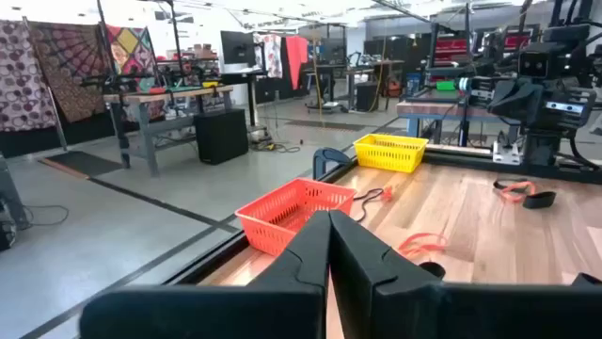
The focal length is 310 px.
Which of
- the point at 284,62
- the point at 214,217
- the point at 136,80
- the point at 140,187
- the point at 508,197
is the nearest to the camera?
the point at 508,197

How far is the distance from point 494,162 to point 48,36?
472.2 cm

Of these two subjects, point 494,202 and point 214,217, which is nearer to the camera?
point 494,202

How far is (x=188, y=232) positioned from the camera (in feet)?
7.065

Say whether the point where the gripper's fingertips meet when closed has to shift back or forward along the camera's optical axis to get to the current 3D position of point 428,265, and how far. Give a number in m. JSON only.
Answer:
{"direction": "forward", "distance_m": 0.232}

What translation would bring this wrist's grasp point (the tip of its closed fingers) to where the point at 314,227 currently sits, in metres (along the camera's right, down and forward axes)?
(-0.007, -0.003, -0.021)

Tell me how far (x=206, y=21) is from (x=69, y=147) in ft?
8.502

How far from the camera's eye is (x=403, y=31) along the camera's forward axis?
4.993 meters

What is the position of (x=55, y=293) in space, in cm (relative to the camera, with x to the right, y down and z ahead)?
(-130.9, 64.0, 159.2)

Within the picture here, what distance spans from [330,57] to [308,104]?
1.025 metres

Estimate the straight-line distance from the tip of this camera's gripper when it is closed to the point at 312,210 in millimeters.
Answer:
397

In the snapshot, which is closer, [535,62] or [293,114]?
[535,62]

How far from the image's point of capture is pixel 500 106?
0.474 meters

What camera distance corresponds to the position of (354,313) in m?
0.073

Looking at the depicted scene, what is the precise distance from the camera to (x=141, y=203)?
8.558 feet

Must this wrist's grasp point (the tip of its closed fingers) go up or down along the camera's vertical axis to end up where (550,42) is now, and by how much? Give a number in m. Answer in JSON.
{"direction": "up", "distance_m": 0.223}

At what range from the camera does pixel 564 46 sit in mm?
465

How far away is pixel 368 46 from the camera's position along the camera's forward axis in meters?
5.200

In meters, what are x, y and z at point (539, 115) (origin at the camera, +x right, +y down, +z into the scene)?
(0.369, -0.088, 0.471)

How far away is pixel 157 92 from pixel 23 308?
2.184 meters

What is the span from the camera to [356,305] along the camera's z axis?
7.1 cm

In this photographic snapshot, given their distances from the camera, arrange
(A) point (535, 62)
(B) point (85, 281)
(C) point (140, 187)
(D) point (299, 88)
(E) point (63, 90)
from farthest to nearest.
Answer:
1. (D) point (299, 88)
2. (E) point (63, 90)
3. (C) point (140, 187)
4. (B) point (85, 281)
5. (A) point (535, 62)

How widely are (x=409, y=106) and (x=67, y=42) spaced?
4166 millimetres

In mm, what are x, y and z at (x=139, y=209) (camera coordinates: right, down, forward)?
(-1352, 310, 2510)

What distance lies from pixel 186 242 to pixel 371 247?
7.036ft

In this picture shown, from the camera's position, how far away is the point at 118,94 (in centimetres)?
320.4
